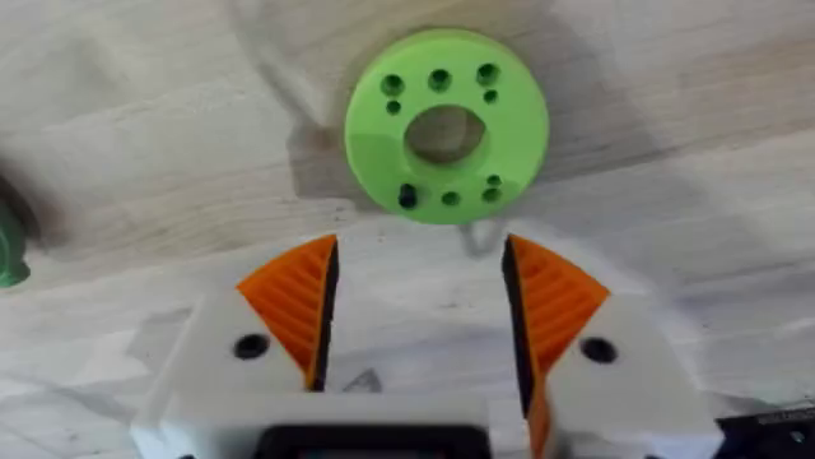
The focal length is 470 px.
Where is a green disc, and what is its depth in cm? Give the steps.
Location: (448, 68)
Opposite edges: (345, 126), (548, 126)
Span in the image = 548 - 345 = 203 px
Real span ~ 8.6 cm
Distance from the camera = focal length * real span / span in the image = 470 * 8.6 / 203 = 19.9 cm
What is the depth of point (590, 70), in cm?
20.2
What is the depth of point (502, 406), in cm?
35.5
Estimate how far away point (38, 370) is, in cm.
34.0
